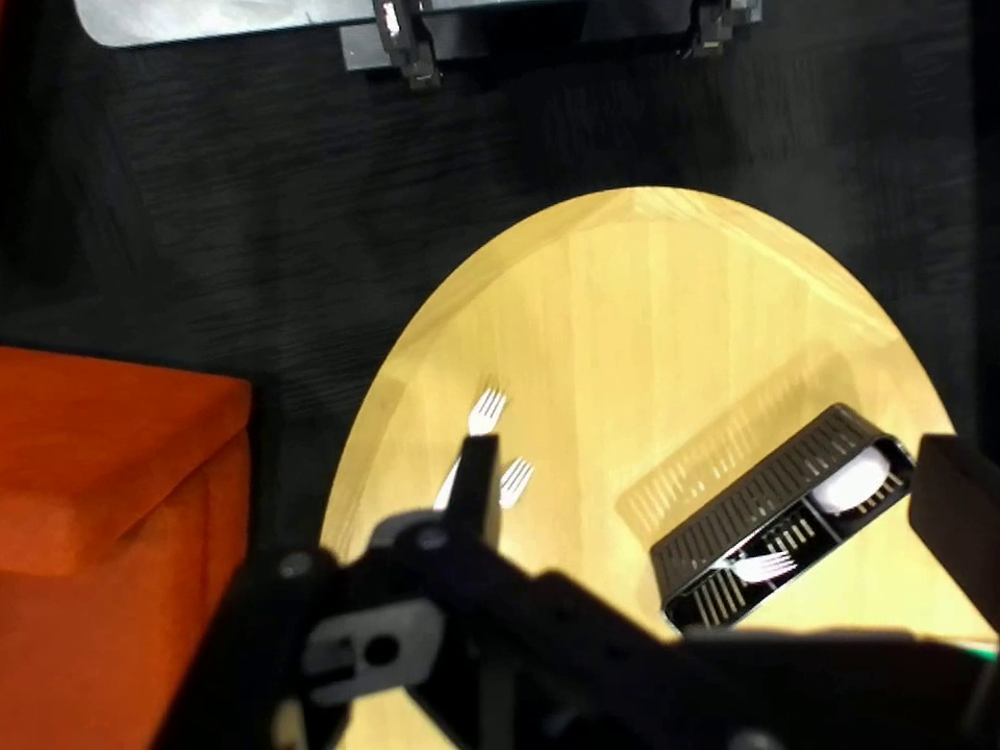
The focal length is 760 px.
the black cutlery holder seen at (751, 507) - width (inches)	4
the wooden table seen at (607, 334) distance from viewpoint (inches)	29
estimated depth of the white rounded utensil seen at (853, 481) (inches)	28
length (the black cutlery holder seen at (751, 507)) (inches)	11
